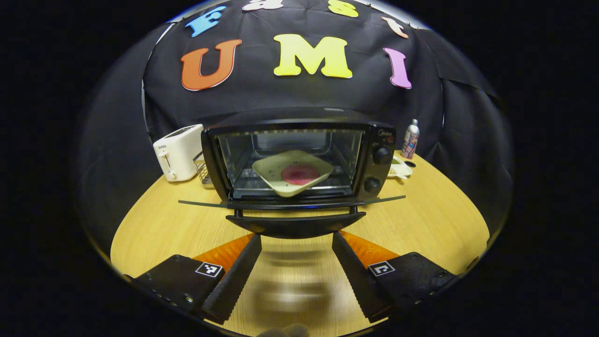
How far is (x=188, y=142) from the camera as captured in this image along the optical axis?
1.176ft

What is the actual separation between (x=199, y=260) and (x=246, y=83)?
633 millimetres

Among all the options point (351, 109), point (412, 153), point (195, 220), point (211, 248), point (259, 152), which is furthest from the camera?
point (351, 109)

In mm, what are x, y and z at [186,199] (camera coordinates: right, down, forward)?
(-292, 84, 304)

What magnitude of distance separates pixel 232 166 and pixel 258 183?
2.58 inches

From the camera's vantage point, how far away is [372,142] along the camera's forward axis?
0.704 feet

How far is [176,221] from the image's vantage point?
23.8cm

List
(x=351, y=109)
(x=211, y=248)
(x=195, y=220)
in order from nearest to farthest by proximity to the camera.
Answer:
(x=211, y=248) < (x=195, y=220) < (x=351, y=109)

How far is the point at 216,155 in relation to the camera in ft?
0.746

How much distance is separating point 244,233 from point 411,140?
0.633m

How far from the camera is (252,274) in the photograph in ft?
0.544

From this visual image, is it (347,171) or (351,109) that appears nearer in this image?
(347,171)

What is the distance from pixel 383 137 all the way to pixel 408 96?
26.19 inches

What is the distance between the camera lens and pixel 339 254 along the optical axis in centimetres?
11.6

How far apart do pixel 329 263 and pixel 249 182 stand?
0.231 meters

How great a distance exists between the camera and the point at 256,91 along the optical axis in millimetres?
495

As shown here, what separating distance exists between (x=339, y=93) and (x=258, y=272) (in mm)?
691

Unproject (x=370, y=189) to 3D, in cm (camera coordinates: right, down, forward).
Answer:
(13.8, 3.9, 25.8)

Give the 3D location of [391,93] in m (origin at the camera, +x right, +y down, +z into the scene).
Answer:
(0.454, -0.427, 0.526)

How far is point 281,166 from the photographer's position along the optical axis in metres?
0.329

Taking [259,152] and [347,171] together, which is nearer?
[347,171]

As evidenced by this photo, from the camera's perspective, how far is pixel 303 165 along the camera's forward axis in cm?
32.3

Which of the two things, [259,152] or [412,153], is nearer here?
[259,152]
